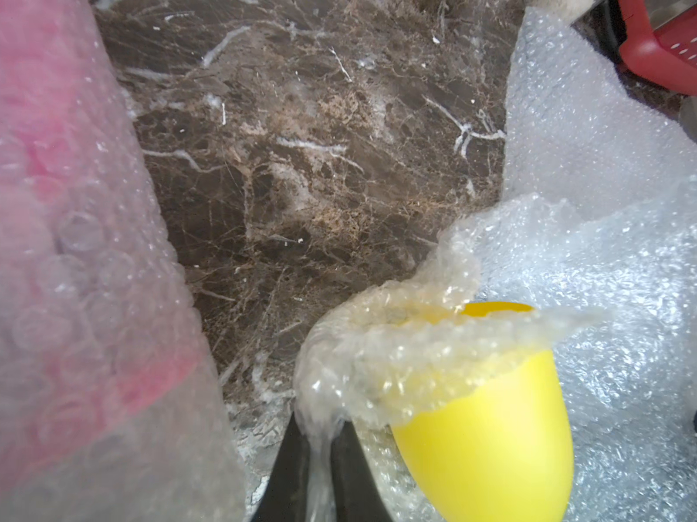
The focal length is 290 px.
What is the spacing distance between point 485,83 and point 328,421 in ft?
0.990

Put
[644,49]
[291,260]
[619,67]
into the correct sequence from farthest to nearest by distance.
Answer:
[619,67], [644,49], [291,260]

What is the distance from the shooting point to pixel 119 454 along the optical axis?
63mm

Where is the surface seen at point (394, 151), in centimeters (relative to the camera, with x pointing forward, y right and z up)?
(21.6, 3.2, 7.4)

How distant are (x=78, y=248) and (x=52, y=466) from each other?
0.145 feet

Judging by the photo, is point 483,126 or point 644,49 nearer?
point 483,126

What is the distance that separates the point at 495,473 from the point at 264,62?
8.91 inches

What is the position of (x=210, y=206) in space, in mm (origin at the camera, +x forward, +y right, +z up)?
(149, -74, 27)

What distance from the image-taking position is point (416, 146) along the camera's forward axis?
22.6cm

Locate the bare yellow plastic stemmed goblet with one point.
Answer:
(488, 433)

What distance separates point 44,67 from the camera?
0.066 meters

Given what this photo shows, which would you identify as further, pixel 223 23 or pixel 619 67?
pixel 619 67

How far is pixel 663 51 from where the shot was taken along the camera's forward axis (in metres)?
0.376

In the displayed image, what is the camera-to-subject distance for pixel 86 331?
0.062 m

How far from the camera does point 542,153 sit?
0.916ft

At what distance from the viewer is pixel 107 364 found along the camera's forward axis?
6.4 centimetres

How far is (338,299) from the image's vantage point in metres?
0.178

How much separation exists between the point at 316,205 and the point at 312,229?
0.050 ft
